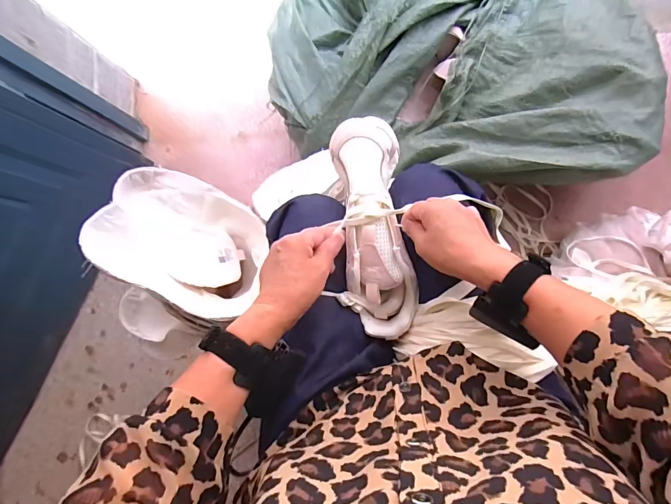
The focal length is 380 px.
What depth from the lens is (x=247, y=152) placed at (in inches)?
38.92

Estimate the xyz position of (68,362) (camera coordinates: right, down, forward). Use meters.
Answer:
(-0.637, 0.267, 1.004)

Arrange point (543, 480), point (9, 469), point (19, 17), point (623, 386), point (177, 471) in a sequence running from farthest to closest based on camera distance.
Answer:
point (9, 469)
point (19, 17)
point (177, 471)
point (623, 386)
point (543, 480)

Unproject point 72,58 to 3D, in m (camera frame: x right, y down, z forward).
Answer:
(-0.549, -0.410, 0.879)

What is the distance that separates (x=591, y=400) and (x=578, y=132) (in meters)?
0.53

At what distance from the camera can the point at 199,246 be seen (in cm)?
54.6

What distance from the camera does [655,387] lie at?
21.3 centimetres

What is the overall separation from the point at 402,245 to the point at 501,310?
5.54 inches

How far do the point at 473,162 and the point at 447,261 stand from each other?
0.35 m

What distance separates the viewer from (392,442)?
287mm

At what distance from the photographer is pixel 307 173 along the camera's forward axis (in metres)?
0.77

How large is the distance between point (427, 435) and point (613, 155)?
1.965ft

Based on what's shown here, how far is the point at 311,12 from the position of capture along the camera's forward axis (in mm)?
831

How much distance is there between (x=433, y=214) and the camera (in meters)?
0.36

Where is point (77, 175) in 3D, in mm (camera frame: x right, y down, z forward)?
(-556, -168, 905)

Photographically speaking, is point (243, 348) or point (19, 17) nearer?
point (243, 348)

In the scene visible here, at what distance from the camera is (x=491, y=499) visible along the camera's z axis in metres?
0.18

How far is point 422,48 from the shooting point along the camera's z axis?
27.81 inches

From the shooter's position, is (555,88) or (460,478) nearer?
(460,478)

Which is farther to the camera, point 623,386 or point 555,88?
point 555,88

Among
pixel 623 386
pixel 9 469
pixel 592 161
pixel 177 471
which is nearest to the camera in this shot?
pixel 623 386

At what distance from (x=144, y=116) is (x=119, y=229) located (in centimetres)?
74.1

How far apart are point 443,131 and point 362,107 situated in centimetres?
17.0
